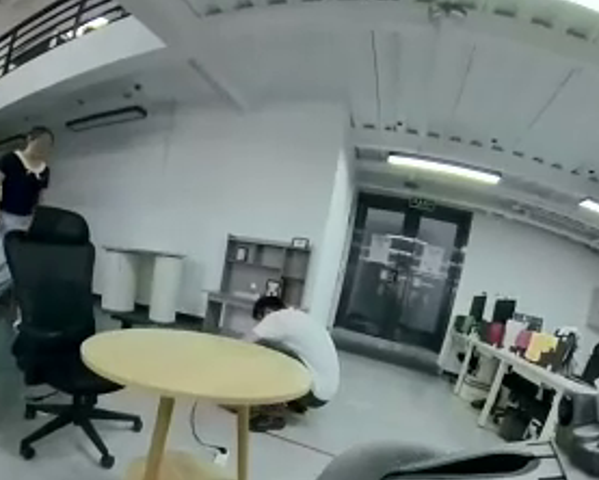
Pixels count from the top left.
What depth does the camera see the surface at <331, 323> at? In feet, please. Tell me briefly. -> The surface at <331, 323> sits about 18.2 ft away.
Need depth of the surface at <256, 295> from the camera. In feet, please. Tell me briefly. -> About 11.0 ft.
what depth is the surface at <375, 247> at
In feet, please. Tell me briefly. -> That's 18.6 ft.
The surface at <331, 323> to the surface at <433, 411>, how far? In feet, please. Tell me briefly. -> My estimate is 8.9 ft.
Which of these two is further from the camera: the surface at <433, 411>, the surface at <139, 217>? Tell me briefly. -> The surface at <139, 217> is further away.
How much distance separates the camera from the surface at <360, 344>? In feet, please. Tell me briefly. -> 17.5 ft or so.
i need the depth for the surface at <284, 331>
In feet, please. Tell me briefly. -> Maybe 6.7 ft.
